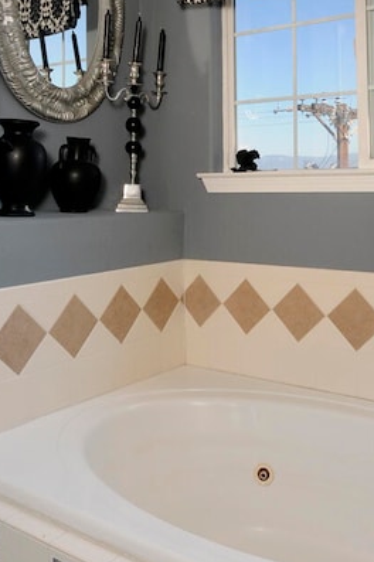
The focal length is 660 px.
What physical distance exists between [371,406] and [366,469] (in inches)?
7.8

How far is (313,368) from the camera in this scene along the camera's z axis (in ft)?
8.17

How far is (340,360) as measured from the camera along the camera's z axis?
242cm

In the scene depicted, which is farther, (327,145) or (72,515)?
(327,145)

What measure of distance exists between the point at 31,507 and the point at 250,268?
4.13 ft

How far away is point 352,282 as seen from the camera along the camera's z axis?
238 cm

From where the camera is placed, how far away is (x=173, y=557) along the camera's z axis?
144cm

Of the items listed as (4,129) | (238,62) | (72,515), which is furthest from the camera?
(238,62)

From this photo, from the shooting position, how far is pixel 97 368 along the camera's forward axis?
2.46 metres

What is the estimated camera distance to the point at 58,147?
8.44 ft

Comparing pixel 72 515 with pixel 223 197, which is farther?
pixel 223 197

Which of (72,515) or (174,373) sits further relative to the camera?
(174,373)

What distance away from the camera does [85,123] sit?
8.72 feet

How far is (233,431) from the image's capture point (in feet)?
7.96

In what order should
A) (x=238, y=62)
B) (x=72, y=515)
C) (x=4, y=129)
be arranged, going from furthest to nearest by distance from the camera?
(x=238, y=62) > (x=4, y=129) > (x=72, y=515)

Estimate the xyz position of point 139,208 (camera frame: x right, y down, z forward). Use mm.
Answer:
(-193, -309, 2704)

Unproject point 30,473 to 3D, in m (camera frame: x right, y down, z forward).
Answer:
(-0.40, 0.49, 1.85)

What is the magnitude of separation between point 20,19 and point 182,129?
2.67 ft

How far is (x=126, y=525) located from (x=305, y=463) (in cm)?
93

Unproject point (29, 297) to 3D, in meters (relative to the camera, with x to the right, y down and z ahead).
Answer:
(-0.51, 0.04, 2.19)

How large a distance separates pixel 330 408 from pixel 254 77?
4.39ft

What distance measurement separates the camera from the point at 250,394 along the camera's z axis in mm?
2437

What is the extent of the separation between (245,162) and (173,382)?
2.97ft
